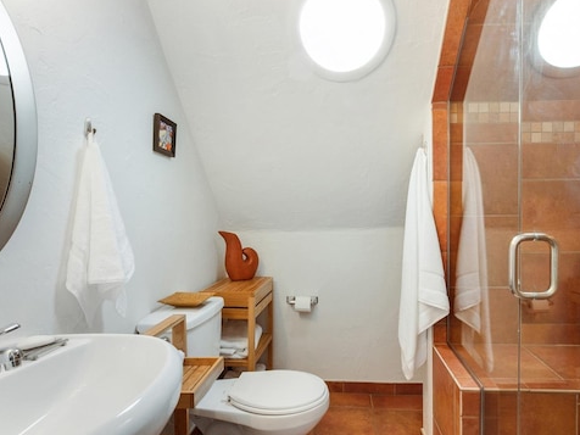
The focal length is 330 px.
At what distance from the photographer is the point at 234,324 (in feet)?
6.09

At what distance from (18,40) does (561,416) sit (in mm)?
2035

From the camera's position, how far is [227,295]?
5.87ft

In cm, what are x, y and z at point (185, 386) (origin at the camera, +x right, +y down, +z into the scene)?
(-32, 54, 109)

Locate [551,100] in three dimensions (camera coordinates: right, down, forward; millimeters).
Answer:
(1038, -464, 1168)

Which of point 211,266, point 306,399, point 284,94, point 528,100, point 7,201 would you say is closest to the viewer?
point 7,201

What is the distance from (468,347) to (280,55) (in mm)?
1572

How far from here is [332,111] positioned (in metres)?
1.66

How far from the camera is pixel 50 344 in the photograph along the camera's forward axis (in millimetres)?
860

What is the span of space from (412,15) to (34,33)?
51.5 inches

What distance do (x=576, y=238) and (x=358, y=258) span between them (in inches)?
46.2

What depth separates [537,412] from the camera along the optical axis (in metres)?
1.08

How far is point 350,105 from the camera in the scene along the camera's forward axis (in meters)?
1.63

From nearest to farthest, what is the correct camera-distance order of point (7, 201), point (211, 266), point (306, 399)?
point (7, 201)
point (306, 399)
point (211, 266)

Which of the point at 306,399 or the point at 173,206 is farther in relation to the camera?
the point at 173,206

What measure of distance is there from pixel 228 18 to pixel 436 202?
127 centimetres

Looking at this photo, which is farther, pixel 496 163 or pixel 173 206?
pixel 173 206

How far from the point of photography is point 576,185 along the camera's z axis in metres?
1.25

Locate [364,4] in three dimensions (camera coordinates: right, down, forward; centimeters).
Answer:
(36, -100, 150)

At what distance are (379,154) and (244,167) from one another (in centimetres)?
78

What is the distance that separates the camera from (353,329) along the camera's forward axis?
84.3 inches

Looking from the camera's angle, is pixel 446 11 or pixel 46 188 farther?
pixel 446 11

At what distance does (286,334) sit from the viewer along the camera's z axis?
7.32ft
